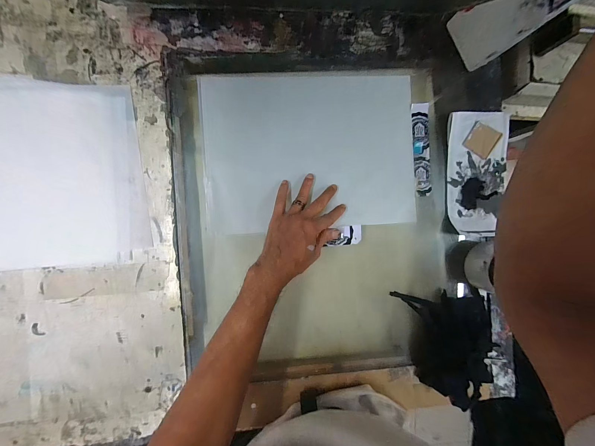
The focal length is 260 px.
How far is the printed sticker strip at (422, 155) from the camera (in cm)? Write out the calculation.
Opposite edges: (419, 103), (422, 196)
Actual size ≈ 16.3 cm
Size in pixels = sqrt((422 - 419)^2 + (196 - 103)^2) = 93 px
Distance = focal length * actual size / size in pixels = 260 * 16.3 / 93 = 45.6 cm
